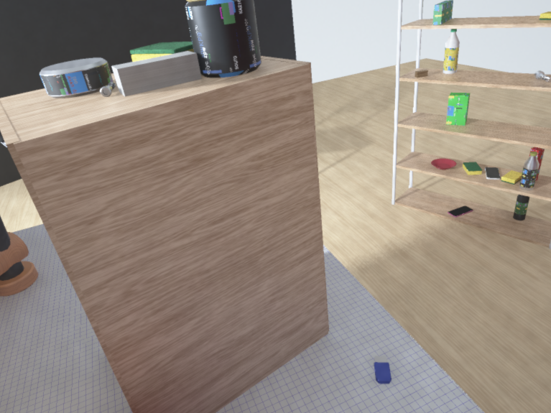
Judge whether the jar at pixel (223, 31) lies more than 40 inches away from the camera. No
the depth at the can at pixel (76, 77)? Use a full sentence. Measured from the camera, the can at pixel (76, 77) is 19.9 inches away.
Could you estimate how far the plug at pixel (382, 370) is from the camera? Use a full sentence. The plug at pixel (382, 370) sits 27.0 inches from the camera.
Find the depth of point (256, 297). Use a full sentence. The distance between the lens and point (256, 297) is 24.7 inches.
I want to know how far the block at pixel (156, 72) is from the camera. Use a full sentence. The distance between the lens and the block at pixel (156, 72) is 19.4 inches.
